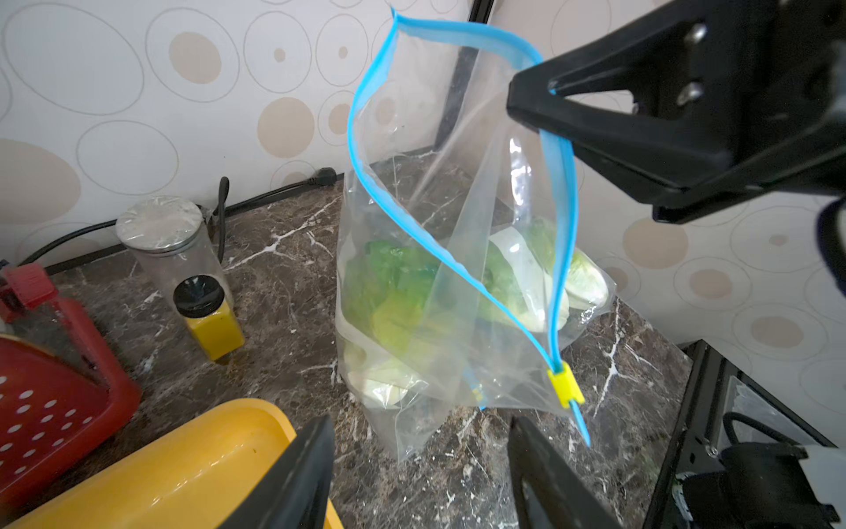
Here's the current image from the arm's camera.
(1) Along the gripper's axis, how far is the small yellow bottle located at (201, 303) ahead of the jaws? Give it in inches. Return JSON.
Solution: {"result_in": 7.5}
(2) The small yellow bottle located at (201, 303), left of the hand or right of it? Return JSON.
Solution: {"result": "left"}
